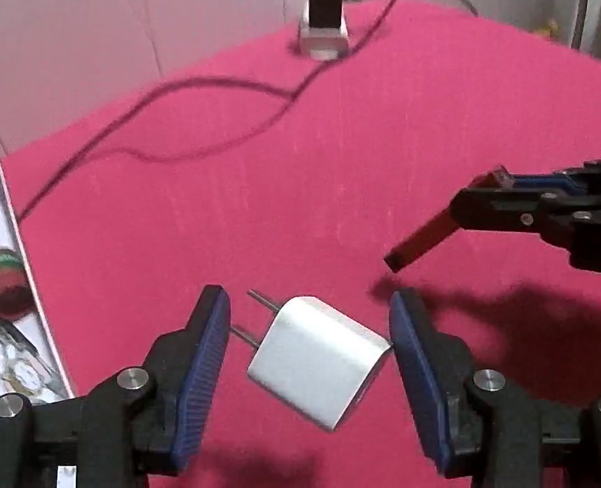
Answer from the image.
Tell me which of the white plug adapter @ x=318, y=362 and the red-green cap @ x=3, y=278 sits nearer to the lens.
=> white plug adapter
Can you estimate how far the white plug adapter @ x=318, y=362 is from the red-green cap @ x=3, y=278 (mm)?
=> 208
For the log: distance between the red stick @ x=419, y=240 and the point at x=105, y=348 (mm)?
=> 179
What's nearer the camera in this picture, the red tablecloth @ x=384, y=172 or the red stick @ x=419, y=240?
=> red stick
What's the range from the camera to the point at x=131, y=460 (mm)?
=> 62
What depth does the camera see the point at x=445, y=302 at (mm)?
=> 238
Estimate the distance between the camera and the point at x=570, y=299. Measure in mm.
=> 232
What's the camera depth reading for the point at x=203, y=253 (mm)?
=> 270
